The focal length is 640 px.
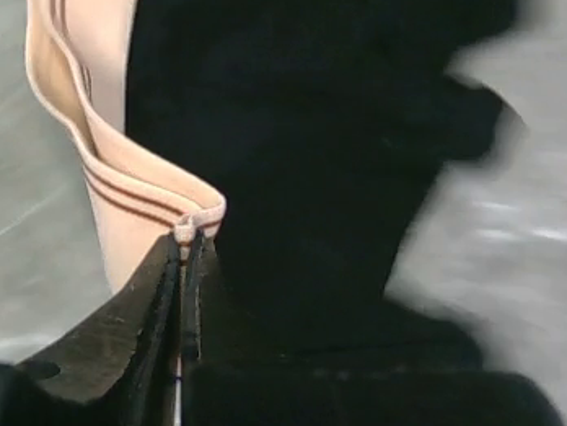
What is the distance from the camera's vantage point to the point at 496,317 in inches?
13.95

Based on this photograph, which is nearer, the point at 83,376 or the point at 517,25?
the point at 83,376

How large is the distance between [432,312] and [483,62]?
0.416 feet

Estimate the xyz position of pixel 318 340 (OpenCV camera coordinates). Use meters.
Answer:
(0.016, 0.061, 0.321)

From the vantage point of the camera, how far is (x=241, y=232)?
0.29 meters

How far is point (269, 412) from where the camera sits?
1.31 inches

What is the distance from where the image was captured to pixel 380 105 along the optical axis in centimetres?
30.2

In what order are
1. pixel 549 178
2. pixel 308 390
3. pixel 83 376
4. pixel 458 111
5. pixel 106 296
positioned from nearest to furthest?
pixel 308 390, pixel 83 376, pixel 106 296, pixel 458 111, pixel 549 178

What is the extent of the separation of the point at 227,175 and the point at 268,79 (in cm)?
4.6

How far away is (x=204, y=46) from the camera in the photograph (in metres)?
0.27

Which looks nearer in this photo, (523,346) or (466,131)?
(466,131)

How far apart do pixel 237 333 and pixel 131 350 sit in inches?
0.59

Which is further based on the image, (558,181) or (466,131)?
(558,181)

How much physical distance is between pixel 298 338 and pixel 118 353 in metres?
0.24

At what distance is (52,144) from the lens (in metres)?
0.26

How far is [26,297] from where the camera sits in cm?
27.5

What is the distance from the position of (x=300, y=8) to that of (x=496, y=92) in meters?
0.11

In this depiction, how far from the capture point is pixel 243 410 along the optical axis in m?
0.03

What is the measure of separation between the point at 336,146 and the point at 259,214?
0.157 feet

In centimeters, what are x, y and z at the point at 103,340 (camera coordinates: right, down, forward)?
(-2.4, 1.7, 8.5)

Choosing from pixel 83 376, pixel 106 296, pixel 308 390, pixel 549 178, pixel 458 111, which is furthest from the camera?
pixel 549 178

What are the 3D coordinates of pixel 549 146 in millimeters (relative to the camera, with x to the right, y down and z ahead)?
(134, -35, 341)

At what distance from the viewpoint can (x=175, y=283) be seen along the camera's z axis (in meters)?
0.11
